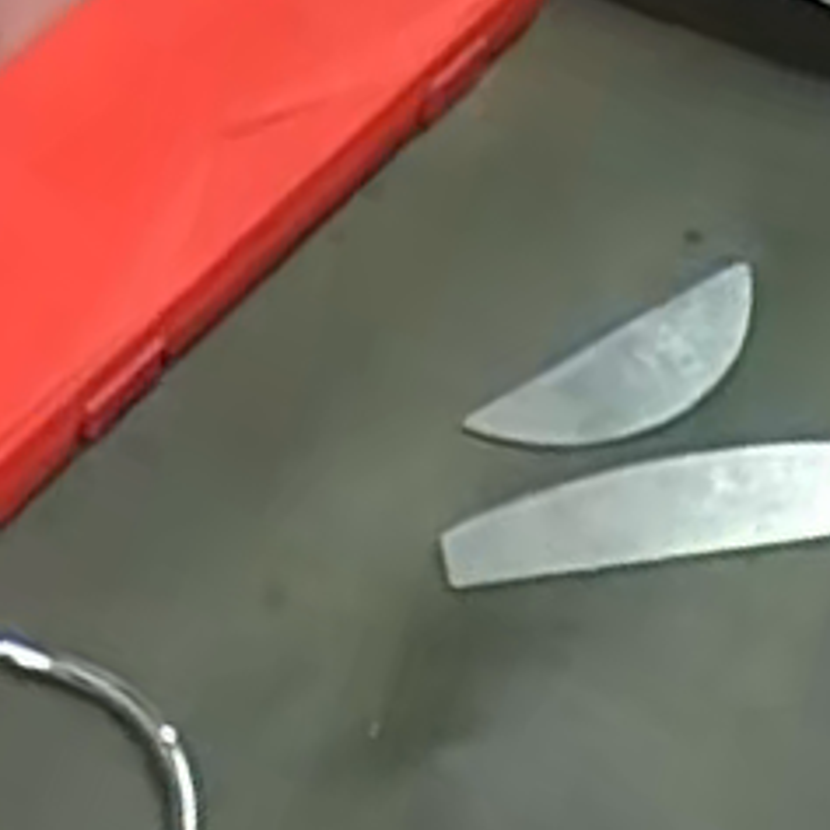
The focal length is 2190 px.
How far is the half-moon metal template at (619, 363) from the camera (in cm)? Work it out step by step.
Edge pixels: (466, 433), (754, 273)
Physical span ≈ 9.1 cm
Span in the image = sqrt((754 - 466)^2 + (433 - 273)^2) = 329 px
Depth = focal length * physical span / span in the image = 2190 * 9.1 / 329 = 60.6 cm
